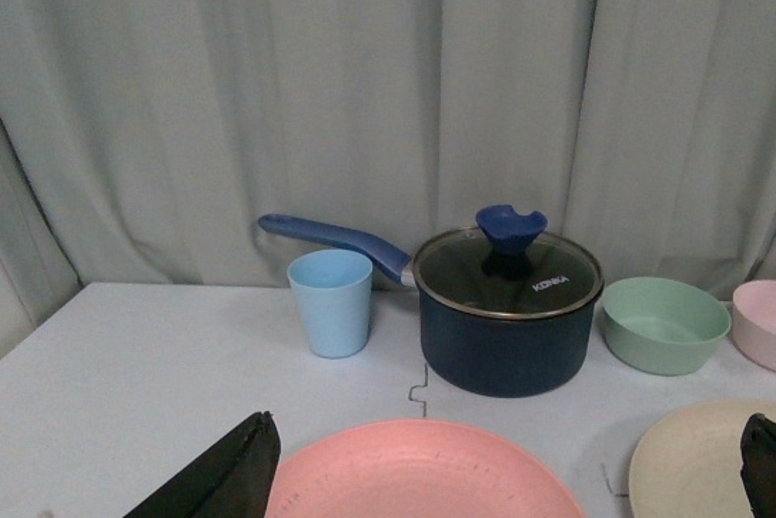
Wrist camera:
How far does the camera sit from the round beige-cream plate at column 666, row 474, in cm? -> 40.9
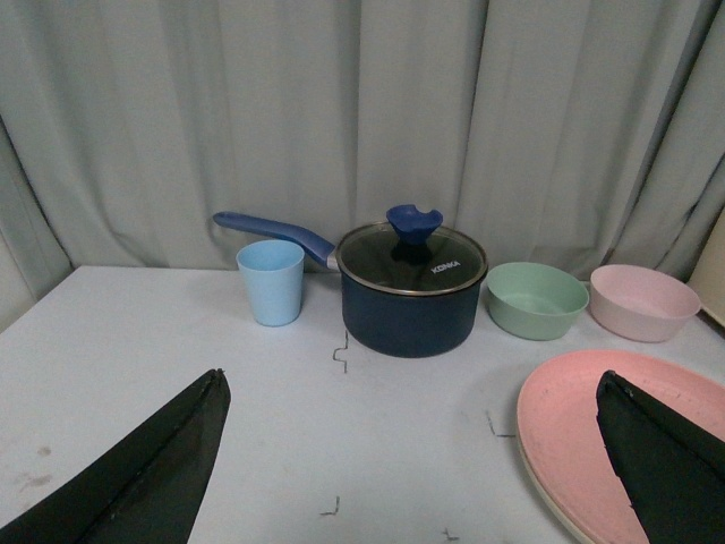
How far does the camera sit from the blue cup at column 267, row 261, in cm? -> 55.9
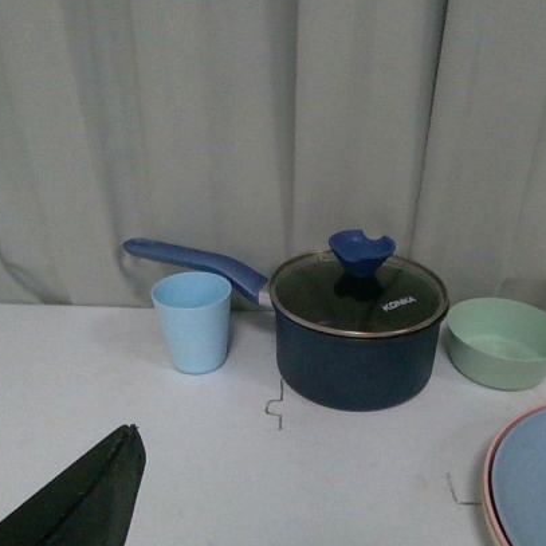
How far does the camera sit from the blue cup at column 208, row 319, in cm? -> 51.1
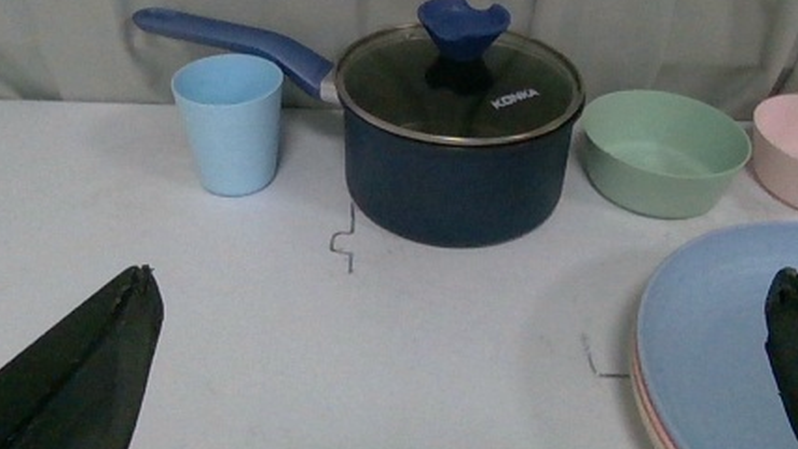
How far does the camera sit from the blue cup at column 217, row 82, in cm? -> 55.8
